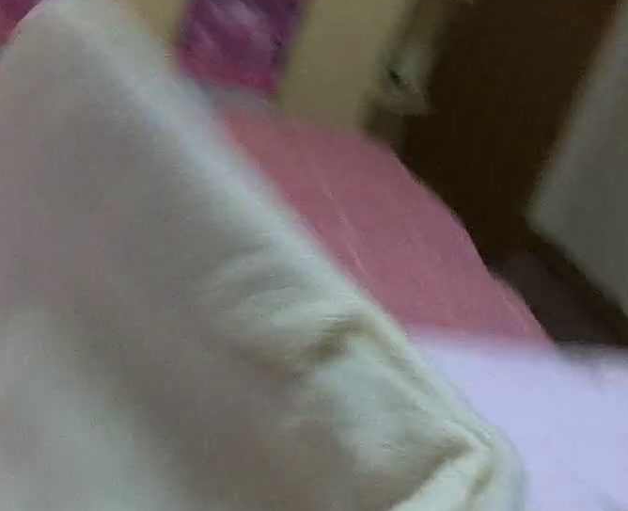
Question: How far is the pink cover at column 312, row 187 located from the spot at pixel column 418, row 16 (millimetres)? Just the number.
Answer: 1769

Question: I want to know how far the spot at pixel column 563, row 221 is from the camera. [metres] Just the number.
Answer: 3.650

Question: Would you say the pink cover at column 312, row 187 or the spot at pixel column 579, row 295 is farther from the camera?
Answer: spot at pixel column 579, row 295

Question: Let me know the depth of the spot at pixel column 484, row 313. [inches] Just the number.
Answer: 49.3

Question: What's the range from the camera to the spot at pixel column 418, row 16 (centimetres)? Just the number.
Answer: 303.5

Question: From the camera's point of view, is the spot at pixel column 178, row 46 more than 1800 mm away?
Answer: Yes.

